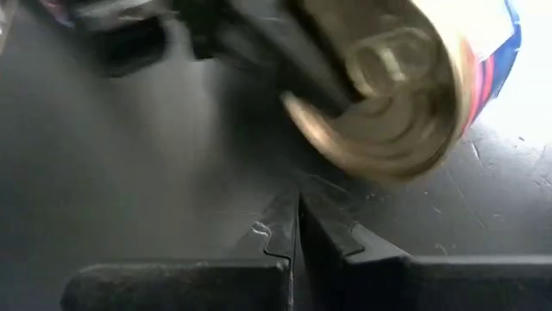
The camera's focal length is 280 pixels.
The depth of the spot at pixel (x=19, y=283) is 14.4 cm.
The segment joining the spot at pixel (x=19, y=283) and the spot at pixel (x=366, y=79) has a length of 19.6 cm.
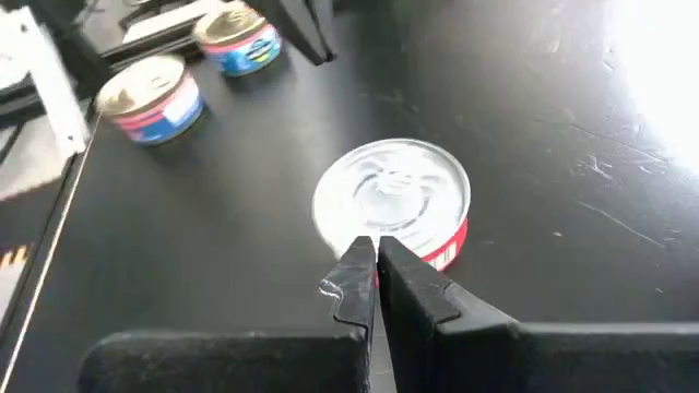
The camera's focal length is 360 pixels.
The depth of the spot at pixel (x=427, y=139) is 26.5 cm.
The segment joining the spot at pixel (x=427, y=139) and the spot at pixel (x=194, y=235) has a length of 18.6 cm.
